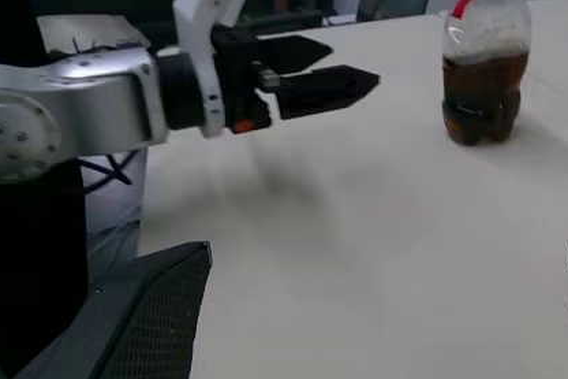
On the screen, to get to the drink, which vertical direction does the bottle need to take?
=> down
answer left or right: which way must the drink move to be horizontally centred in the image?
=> left
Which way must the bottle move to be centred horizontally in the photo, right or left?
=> left
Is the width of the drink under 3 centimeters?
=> no
